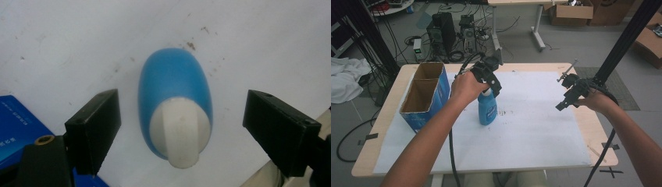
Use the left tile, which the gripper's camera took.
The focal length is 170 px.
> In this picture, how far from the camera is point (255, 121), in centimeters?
9.6 centimeters.
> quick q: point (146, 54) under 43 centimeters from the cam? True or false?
True.
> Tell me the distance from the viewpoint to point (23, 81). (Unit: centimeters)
27.0 centimeters.
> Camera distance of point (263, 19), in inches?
10.4 inches.
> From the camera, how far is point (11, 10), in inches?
10.2 inches.
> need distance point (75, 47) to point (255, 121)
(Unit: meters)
0.272 meters.
